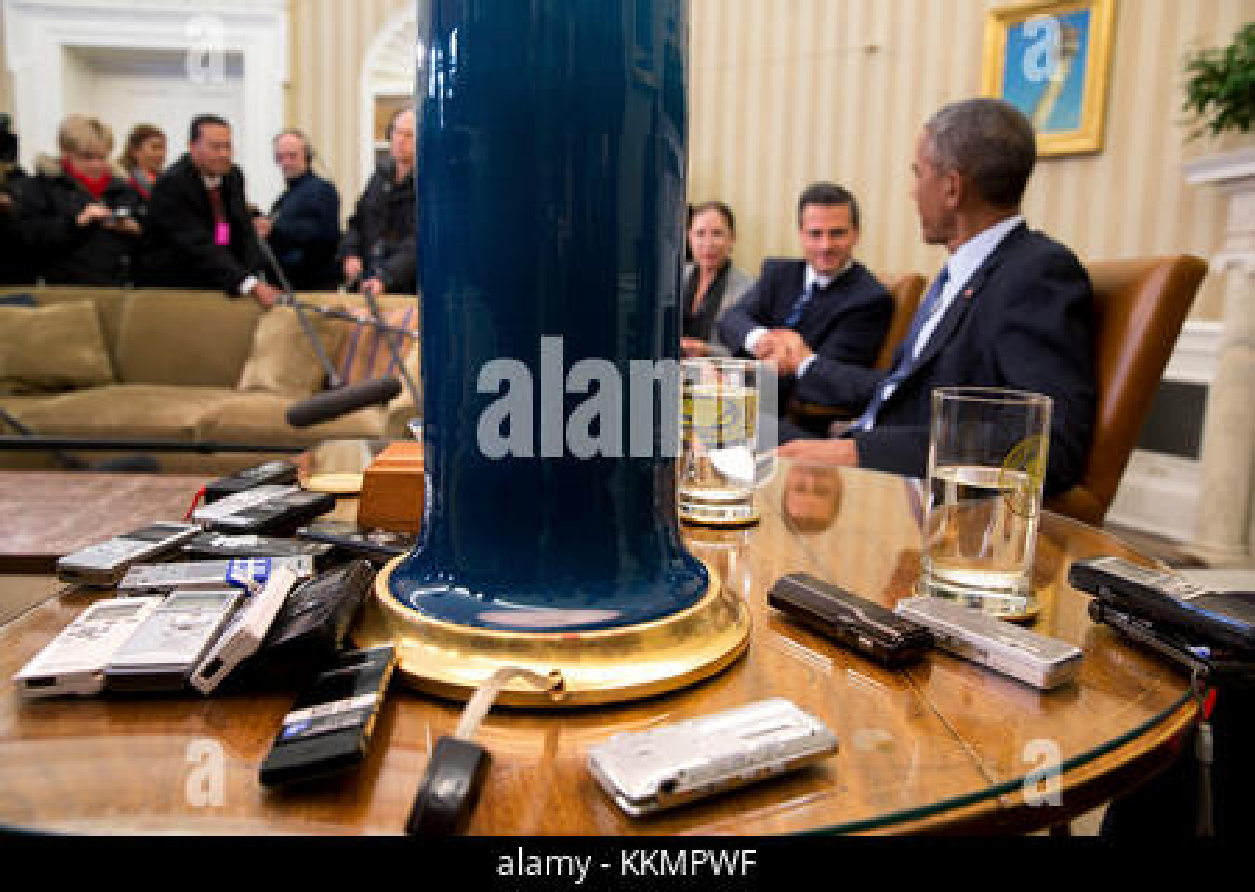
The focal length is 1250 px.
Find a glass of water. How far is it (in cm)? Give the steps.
Location: (985, 497)
Edges: (980, 609), (991, 388)
Size in the image = √((991 − 980)² + (609 − 388)²) = 221 px
Physical size ≈ 11.9 cm
Distance from the camera = focal length × physical size ÷ size in the image = 1250 × 11.9 ÷ 221 = 67.3 cm
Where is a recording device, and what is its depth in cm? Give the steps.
Location: (706, 754)
Edges: (598, 779), (826, 728)
Size in the image = √((826 − 598)² + (779 − 728)²) = 234 px
Physical size ≈ 9.2 cm
Distance from the camera = focal length × physical size ÷ size in the image = 1250 × 9.2 ÷ 234 = 49.1 cm
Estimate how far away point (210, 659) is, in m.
0.544
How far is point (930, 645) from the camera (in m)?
0.601
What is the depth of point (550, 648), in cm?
55.1
